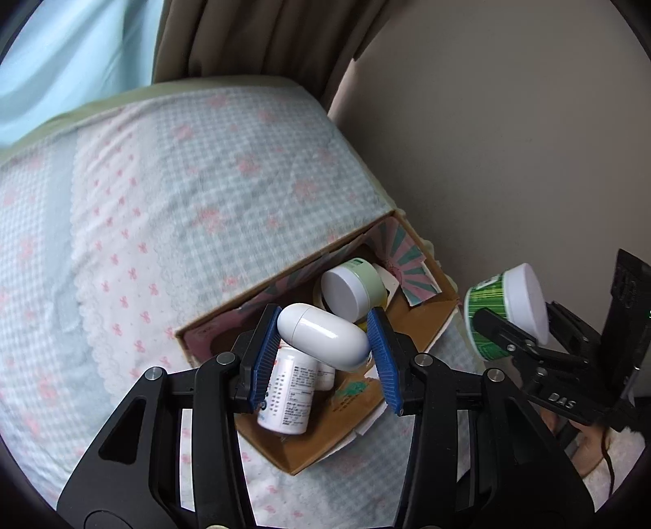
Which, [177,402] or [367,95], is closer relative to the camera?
[177,402]

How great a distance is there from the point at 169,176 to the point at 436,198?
0.610 m

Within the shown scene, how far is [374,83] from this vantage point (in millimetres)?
609

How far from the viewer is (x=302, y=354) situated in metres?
0.227

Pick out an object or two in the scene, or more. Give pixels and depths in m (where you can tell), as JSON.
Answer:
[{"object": "fluffy white sleeve", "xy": [619, 468]}, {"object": "open cardboard box", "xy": [423, 322], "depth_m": 0.326}, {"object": "bed", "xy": [195, 195], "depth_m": 0.342}, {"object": "glossy white capsule-shaped case", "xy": [324, 336], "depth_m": 0.098}, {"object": "white lid", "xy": [509, 309]}]

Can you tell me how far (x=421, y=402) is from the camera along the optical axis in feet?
0.210

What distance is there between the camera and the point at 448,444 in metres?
0.043

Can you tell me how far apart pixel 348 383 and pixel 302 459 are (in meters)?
0.124

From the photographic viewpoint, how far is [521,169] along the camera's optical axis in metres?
0.394

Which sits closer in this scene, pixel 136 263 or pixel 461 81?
pixel 136 263

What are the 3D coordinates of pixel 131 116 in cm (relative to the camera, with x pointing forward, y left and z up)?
(33.4, 39.1, 26.8)

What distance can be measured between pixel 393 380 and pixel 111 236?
0.388m

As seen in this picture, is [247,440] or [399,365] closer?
[399,365]

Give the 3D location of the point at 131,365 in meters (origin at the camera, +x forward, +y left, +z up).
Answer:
(0.216, 0.242, -0.144)

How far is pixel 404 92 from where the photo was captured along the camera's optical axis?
55.4 cm

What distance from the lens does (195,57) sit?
432 millimetres

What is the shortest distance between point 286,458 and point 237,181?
0.391 m

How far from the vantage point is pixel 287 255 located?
36.3 centimetres
